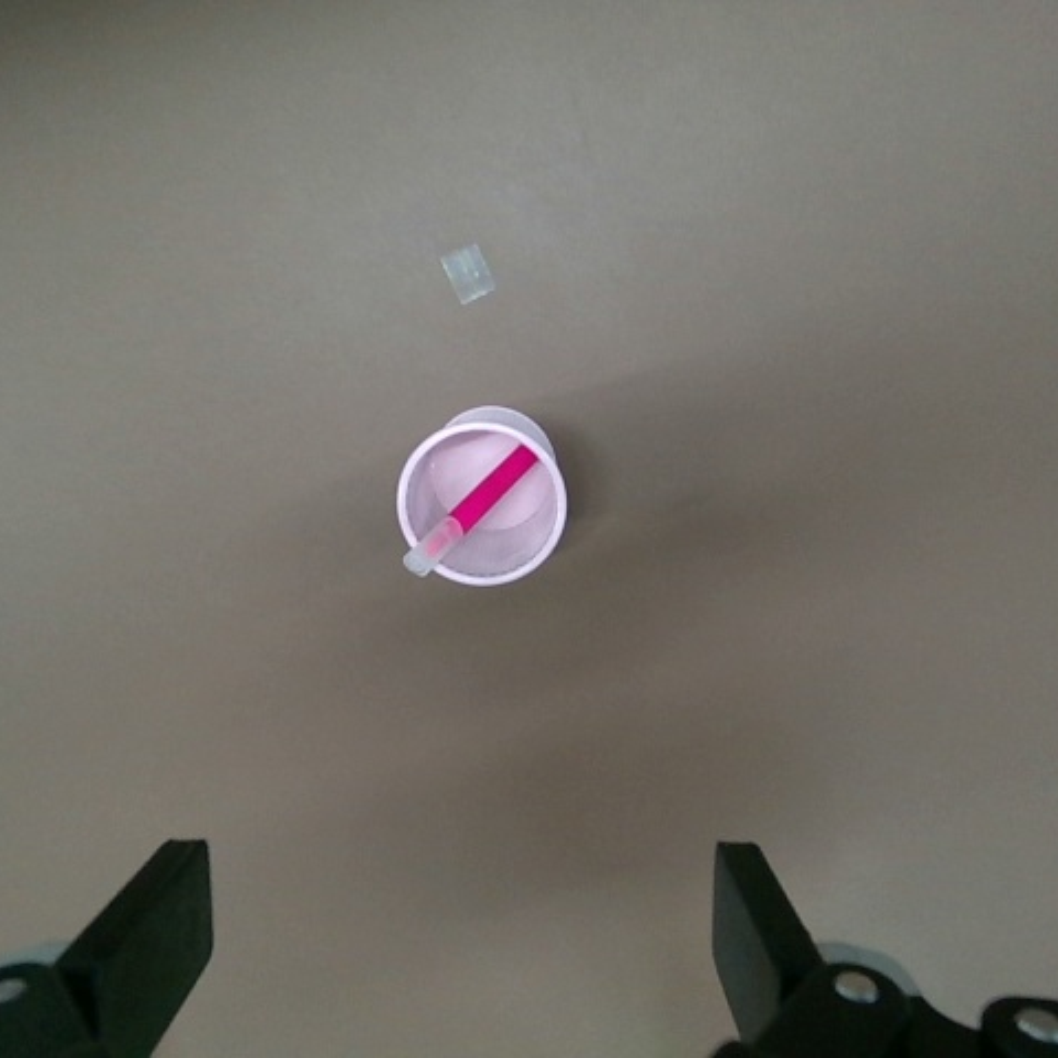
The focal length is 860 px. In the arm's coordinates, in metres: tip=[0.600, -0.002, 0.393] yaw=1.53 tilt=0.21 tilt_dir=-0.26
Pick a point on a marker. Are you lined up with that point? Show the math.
Marker: pixel (497, 492)
Spot straight below the gripper: (529, 470)
Gap right in the picture ~ -0.018 m
Gap up in the picture ~ -0.007 m
Picture right, in the arm's axes = (cos(yaw), sin(yaw)) = (cos(1.53), sin(1.53)) = (0.041, 0.999)
Picture up, in the arm's axes = (-sin(yaw), cos(yaw)) = (-0.999, 0.041)
Move = gap right * picture right + gap up * picture up = -0.018 * (0.041, 0.999) + (-0.007) * (-0.999, 0.041) = (0.006, -0.018) m
Target = tip + move = (0.600, -0.002) + (0.006, -0.018) = (0.606, -0.020) m
Distance to move = sqrt(0.006**2 + (-0.018)**2) = 0.019 m
Lined up (within 0.02 m)? 0.019 < 0.02, so yes
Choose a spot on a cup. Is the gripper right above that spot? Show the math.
Cup: pixel (552, 523)
Spot straight below the gripper: (529, 470)
Gap right in the picture ~ 0.014 m
Gap up in the picture ~ -0.018 m
Picture right, in the arm's axes = (cos(yaw), sin(yaw)) = (cos(1.53), sin(1.53)) = (0.041, 0.999)
Picture up, in the arm's axes = (-sin(yaw), cos(yaw)) = (-0.999, 0.041)
Move = gap right * picture right + gap up * picture up = 0.014 * (0.041, 0.999) + (-0.018) * (-0.999, 0.041) = (0.019, 0.013) m
Target = tip + move = (0.600, -0.002) + (0.019, 0.013) = (0.619, 0.011) m
Distance to move = sqrt(0.019**2 + 0.013**2) = 0.023 m
Lined up (within 0.02 m)? 0.023 >= 0.02, so no
